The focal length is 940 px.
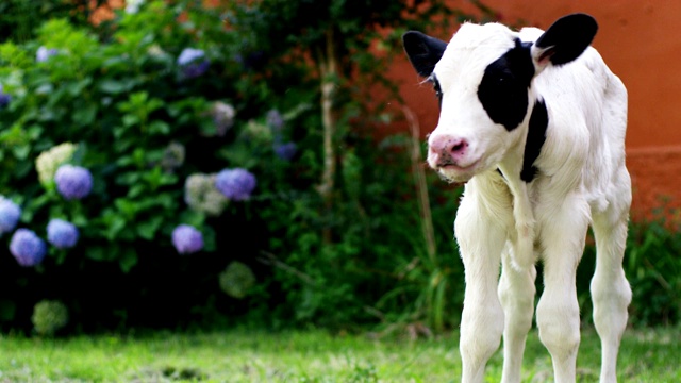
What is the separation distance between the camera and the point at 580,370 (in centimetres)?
460

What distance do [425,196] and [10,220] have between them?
2.83 meters

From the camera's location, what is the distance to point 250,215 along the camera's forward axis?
6895mm

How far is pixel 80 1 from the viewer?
840cm

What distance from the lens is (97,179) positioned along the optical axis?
6.58 meters

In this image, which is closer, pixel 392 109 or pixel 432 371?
pixel 432 371

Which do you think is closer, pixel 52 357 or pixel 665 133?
pixel 52 357

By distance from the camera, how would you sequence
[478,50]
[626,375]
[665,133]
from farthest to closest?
[665,133] > [626,375] > [478,50]

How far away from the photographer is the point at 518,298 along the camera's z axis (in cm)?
337

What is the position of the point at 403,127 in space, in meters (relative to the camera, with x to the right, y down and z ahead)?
(0.49, -0.50, 7.30)

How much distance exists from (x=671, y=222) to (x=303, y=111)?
2781mm

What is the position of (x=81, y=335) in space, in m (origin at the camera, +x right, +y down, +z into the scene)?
(-1.81, 1.01, 6.55)

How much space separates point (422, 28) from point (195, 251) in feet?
7.38

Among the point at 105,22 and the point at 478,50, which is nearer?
the point at 478,50

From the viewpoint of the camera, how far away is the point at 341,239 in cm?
696

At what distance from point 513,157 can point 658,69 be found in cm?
404

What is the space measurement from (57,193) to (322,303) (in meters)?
1.97

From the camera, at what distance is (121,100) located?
6.97m

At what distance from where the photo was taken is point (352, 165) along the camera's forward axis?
657cm

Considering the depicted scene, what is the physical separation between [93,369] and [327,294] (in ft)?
6.61

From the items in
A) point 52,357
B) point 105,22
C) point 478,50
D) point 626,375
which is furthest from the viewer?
point 105,22

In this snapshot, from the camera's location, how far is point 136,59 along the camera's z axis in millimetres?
6961

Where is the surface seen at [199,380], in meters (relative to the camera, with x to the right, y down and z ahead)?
(-0.70, 0.94, 4.64)
